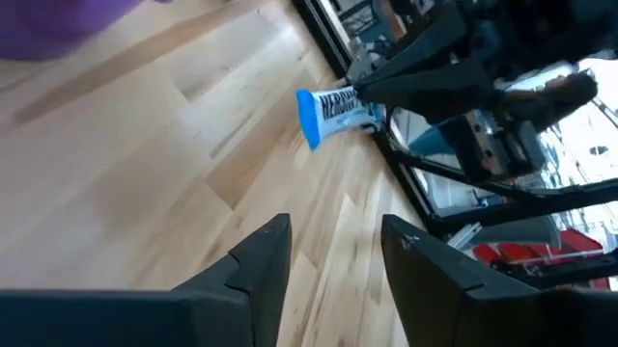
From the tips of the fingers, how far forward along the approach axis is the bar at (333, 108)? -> I'd say 3.4 in.
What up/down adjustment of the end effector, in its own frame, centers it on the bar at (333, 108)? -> Go 1.2 in up.
